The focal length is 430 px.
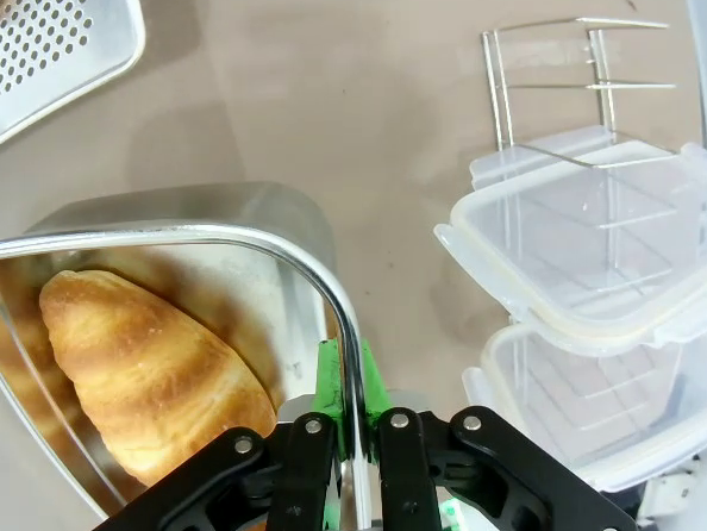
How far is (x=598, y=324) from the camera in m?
0.146

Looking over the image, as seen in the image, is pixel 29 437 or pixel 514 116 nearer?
pixel 514 116

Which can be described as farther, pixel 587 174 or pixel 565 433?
pixel 565 433

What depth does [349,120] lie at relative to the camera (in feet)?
0.873

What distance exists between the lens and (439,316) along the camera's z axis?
31.5cm

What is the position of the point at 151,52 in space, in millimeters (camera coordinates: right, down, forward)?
(-132, -139, 238)

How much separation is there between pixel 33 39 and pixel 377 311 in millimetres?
331

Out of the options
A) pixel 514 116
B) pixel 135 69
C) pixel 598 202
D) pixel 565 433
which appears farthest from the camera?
pixel 565 433

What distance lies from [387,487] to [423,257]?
0.229 metres

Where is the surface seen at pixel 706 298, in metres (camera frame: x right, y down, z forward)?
(0.155, 0.013, 0.145)

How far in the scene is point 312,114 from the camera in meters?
0.263

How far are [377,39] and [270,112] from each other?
0.083 m

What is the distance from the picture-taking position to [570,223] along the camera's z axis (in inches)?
11.89

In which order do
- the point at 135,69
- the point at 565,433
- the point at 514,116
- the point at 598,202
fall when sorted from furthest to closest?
the point at 565,433
the point at 598,202
the point at 514,116
the point at 135,69

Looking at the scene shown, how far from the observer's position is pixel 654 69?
269mm

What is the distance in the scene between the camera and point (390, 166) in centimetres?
27.8

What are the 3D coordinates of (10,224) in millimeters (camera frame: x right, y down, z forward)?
(-267, -34, 260)

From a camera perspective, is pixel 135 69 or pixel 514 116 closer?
pixel 135 69

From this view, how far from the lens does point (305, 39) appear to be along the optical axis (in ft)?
0.811

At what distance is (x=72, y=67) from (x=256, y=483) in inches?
11.53

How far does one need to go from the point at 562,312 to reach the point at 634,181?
22.0cm

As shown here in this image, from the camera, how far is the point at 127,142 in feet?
0.834

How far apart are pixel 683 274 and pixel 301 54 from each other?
0.248 m
